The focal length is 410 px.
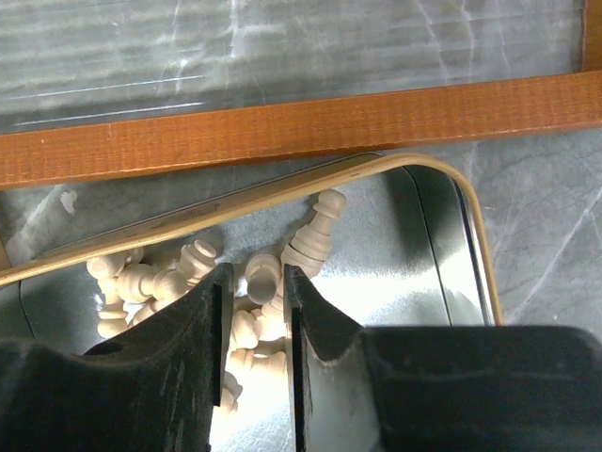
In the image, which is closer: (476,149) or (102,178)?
(102,178)

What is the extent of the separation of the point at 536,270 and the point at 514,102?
8.0cm

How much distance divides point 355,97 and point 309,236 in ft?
0.183

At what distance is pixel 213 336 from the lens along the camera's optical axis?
114 mm

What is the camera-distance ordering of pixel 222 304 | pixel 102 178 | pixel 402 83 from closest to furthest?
pixel 222 304
pixel 102 178
pixel 402 83

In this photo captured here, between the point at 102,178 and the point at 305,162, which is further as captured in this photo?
the point at 305,162

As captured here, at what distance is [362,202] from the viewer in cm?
17.7

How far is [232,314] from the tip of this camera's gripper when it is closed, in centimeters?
3.1

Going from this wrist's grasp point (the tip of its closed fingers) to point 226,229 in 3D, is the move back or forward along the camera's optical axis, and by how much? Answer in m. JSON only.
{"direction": "forward", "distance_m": 0.027}

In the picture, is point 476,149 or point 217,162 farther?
point 476,149

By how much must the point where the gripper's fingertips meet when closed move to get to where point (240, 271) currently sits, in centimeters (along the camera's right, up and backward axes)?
(-1.1, -0.2, -3.0)

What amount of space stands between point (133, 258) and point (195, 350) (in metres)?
0.088

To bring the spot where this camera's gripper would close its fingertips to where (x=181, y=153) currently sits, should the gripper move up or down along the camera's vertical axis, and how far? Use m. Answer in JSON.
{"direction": "up", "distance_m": 0.045}

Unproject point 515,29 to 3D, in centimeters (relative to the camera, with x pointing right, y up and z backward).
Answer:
(8.8, 8.1, -17.2)

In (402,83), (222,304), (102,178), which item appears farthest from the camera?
(402,83)

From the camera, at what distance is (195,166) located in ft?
0.491

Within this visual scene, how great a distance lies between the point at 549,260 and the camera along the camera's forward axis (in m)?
0.190

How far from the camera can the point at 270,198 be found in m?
0.124

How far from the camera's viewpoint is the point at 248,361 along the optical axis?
17.0cm

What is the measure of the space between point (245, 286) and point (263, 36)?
105 millimetres

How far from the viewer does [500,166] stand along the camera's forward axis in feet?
0.598

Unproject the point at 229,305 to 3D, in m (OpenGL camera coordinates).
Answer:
(-0.026, -0.029, -0.148)

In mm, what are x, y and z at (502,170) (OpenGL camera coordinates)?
(87, 24, -183)

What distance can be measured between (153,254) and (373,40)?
129 mm

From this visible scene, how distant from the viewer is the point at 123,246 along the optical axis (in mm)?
123

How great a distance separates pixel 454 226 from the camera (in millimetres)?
157
